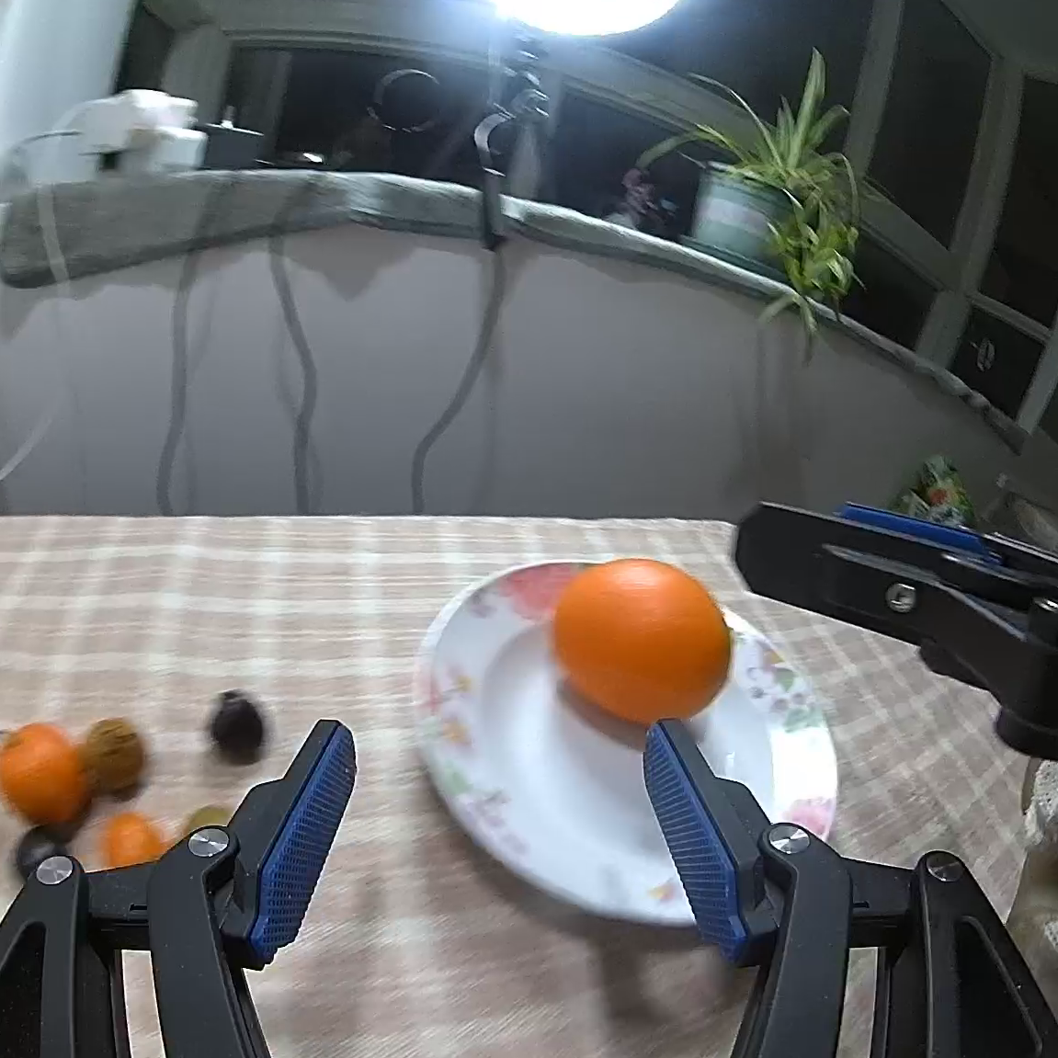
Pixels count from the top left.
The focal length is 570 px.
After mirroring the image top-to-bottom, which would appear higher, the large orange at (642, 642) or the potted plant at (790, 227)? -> The large orange
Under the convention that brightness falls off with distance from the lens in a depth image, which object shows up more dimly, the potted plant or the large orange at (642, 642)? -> The potted plant
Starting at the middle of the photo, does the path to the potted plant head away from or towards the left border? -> Away from
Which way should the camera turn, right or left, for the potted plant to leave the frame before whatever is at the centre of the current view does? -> Left
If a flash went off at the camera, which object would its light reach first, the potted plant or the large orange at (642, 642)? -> The large orange
